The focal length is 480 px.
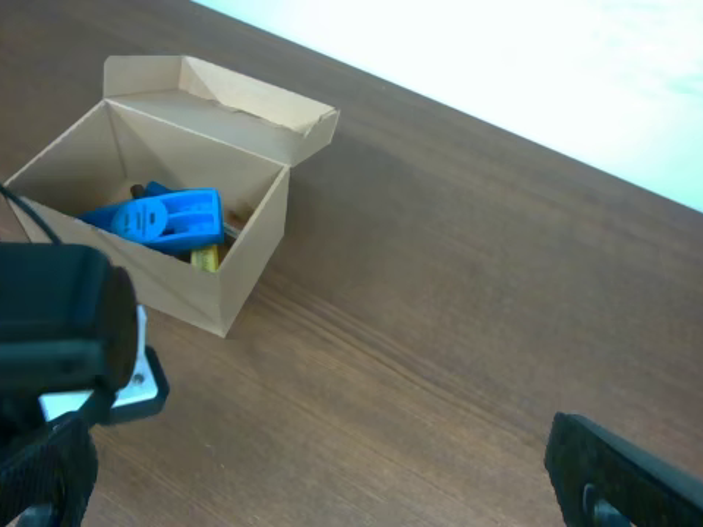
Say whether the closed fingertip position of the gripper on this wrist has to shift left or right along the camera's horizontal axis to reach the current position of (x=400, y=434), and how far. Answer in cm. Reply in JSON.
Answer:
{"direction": "right", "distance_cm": 4.6}

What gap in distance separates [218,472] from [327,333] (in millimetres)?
150

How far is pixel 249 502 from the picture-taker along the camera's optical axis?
0.350 m

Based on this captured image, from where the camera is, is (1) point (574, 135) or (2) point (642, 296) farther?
(1) point (574, 135)

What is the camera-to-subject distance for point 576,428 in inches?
3.49

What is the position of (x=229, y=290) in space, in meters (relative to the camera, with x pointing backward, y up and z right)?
(-0.381, -0.022, -0.100)

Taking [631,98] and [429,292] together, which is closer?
[429,292]

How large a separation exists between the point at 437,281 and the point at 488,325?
67mm

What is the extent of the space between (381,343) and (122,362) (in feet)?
0.907

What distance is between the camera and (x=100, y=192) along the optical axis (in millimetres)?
470

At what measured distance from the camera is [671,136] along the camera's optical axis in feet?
1.950

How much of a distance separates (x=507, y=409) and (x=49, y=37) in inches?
29.26

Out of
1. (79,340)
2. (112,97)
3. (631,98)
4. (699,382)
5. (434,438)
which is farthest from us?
(631,98)

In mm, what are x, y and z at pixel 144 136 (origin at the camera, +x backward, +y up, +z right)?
(-450, 123, -202)

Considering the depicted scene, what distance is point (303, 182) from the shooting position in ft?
1.809

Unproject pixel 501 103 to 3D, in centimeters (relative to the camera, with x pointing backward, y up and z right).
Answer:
(-65.4, 21.8, 20.3)

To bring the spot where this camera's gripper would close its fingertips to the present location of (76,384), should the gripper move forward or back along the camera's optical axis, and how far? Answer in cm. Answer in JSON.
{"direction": "forward", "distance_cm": 9.3}

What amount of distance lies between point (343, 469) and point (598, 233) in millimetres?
418

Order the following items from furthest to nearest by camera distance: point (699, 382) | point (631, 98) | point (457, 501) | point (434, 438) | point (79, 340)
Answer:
point (631, 98) → point (699, 382) → point (434, 438) → point (457, 501) → point (79, 340)

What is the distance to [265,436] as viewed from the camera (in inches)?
14.92

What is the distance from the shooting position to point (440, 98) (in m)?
0.687

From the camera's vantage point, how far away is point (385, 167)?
590mm

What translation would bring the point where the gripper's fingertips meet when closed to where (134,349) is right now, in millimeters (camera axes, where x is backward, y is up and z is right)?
(-129, -7, -100)

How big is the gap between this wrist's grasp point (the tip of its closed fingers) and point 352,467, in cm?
31.1

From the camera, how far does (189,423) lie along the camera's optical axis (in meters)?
0.374

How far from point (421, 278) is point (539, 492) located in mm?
216

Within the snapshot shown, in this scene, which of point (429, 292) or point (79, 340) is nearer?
point (79, 340)
